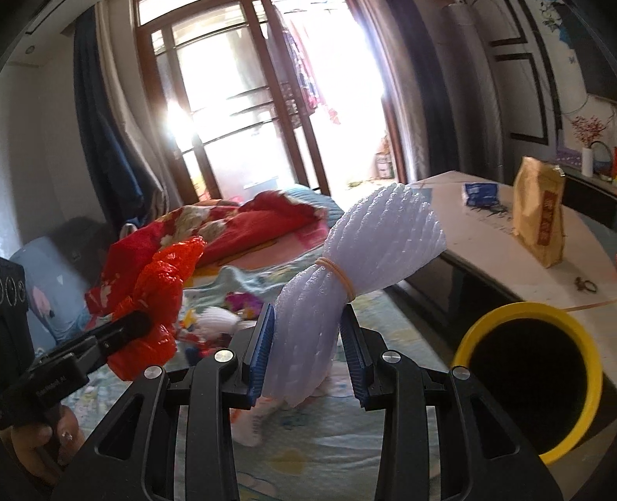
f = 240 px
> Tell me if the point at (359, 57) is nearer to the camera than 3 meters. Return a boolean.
true
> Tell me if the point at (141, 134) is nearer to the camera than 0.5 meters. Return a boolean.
false
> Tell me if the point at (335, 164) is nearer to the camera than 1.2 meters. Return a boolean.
false
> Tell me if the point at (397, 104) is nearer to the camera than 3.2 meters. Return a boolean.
true
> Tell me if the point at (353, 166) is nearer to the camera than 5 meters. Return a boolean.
true
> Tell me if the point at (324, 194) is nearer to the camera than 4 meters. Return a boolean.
true
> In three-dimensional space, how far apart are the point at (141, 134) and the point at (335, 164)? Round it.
Looks like 2.0 meters.
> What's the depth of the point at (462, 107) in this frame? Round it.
Close to 1.4 meters.
